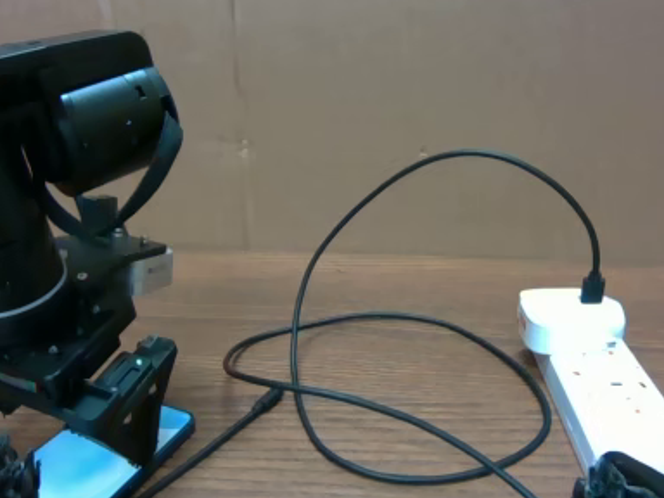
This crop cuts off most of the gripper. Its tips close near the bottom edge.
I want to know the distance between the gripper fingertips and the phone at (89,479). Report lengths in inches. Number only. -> 11
